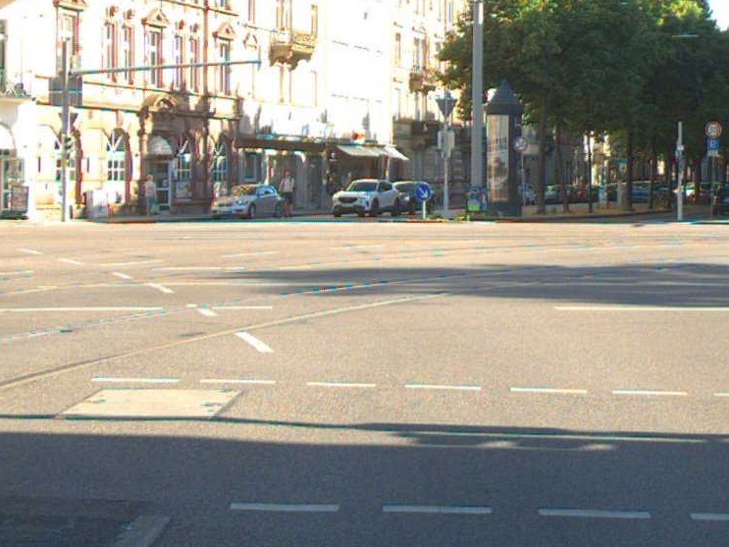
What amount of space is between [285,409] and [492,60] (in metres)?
59.4

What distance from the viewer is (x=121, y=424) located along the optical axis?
897 cm

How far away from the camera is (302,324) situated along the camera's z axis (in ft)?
48.5

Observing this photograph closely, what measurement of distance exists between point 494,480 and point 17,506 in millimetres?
2223

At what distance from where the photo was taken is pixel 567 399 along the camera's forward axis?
33.8ft

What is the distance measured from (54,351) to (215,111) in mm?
62156

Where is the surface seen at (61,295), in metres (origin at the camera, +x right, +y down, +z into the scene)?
(-3.40, 0.22, 18.25)

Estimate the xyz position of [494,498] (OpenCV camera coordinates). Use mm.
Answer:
(607, 990, 7399)

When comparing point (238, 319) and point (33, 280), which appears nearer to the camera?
point (238, 319)

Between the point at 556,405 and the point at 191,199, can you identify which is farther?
the point at 191,199

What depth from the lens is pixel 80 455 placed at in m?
8.04

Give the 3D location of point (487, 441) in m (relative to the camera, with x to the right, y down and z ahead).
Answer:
(0.68, 0.88, 8.74)

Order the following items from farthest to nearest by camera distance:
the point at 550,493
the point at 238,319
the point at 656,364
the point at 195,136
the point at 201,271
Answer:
1. the point at 195,136
2. the point at 201,271
3. the point at 238,319
4. the point at 656,364
5. the point at 550,493

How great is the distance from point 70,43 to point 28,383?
2108 inches

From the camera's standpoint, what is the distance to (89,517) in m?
6.80

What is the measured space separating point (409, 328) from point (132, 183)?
54.2 meters

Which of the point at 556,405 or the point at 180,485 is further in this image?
the point at 556,405

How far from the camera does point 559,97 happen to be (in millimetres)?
73179

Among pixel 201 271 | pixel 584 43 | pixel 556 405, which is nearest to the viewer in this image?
pixel 556 405

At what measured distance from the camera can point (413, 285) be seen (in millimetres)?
19605

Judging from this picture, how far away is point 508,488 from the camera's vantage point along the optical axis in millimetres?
7577

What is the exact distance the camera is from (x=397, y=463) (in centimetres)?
821

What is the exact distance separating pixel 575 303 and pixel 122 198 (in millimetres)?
51753
